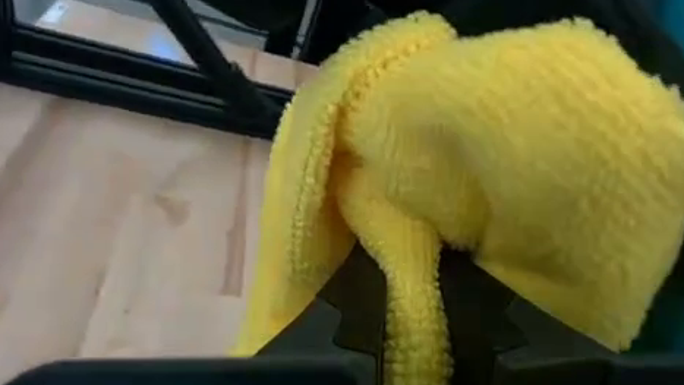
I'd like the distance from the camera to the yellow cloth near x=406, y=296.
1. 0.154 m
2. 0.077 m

2

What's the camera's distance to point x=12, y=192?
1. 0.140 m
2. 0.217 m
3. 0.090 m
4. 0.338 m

4

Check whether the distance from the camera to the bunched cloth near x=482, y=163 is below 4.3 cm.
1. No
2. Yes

1

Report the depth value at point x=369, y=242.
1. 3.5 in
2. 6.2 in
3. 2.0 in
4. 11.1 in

1

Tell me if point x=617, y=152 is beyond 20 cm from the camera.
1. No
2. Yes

1

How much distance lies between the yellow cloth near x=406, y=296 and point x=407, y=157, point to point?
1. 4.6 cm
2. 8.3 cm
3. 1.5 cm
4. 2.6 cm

4

